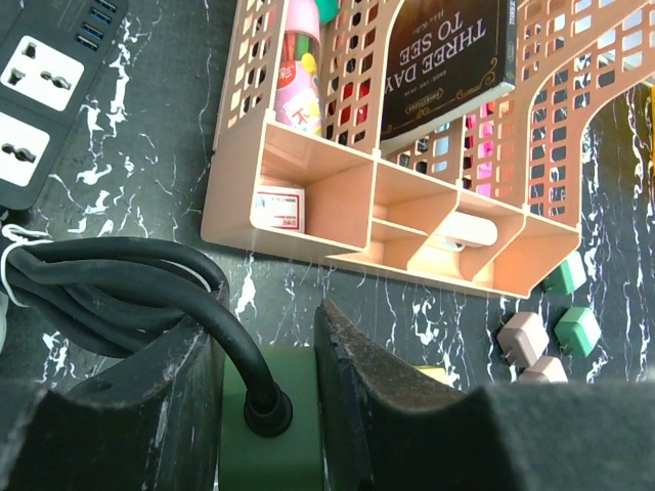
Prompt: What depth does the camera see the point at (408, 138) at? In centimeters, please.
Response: About 36.7 cm

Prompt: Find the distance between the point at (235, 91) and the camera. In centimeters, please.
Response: About 31.4 cm

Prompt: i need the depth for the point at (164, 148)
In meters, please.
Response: About 0.305 m

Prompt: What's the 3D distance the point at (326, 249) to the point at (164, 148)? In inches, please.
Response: About 5.4 in

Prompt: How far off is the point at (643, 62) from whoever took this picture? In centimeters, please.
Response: About 41.1 cm

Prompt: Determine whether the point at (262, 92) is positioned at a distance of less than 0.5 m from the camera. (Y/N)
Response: Y

